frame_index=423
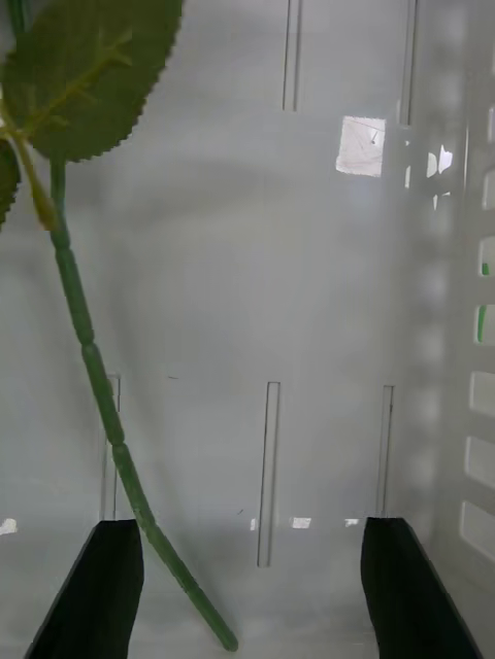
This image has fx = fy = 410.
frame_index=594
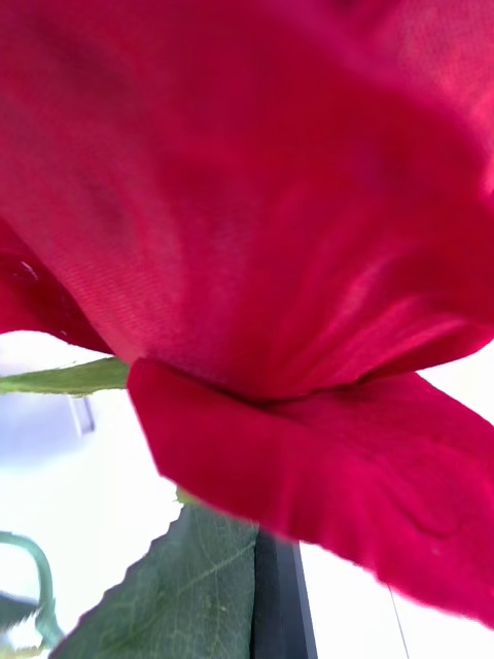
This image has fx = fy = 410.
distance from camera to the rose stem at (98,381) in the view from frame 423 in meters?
Around 0.149 metres
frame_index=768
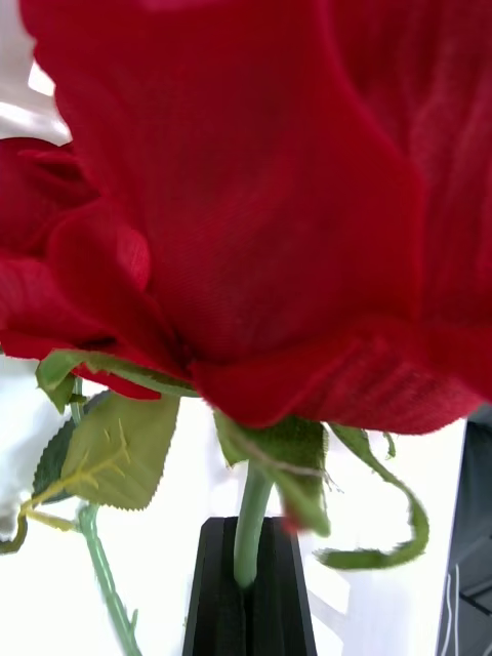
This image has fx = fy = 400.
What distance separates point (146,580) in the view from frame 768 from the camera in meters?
Around 0.192 metres
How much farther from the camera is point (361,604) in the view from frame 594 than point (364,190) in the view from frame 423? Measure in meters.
0.026 metres
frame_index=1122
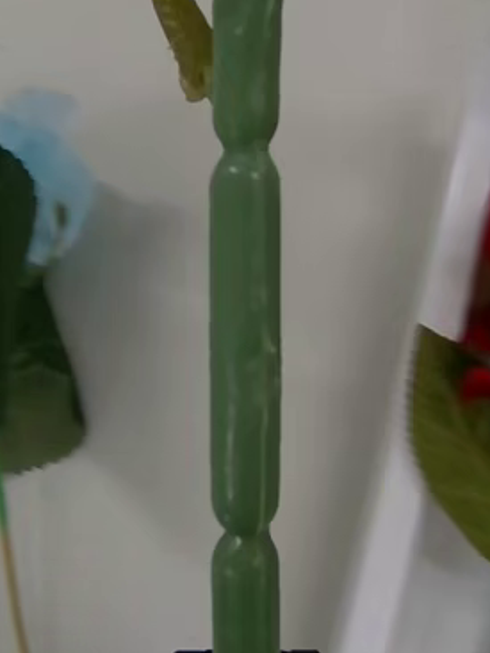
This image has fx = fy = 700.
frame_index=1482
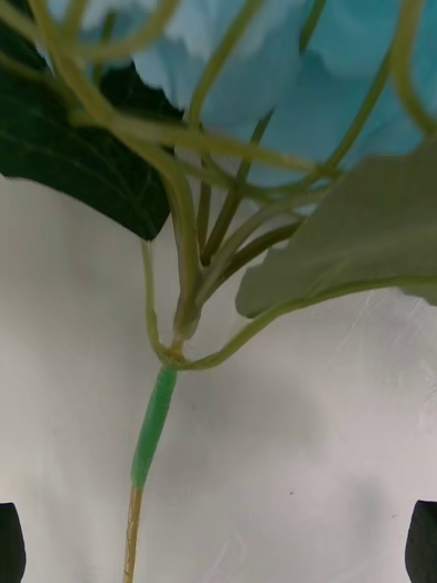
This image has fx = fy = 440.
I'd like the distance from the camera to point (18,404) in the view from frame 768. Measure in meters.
Around 0.155 metres
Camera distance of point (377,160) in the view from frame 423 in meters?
Around 0.161 metres
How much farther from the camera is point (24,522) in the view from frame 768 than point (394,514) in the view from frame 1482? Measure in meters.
0.028 metres
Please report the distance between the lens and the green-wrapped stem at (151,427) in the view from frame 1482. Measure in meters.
Around 0.125 metres
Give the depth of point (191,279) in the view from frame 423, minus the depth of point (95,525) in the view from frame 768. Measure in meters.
-0.026 metres
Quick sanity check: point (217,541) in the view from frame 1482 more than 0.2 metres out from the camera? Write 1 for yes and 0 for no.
0
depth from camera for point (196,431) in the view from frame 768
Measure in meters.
Around 0.202 metres
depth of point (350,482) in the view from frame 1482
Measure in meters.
Around 0.127 metres
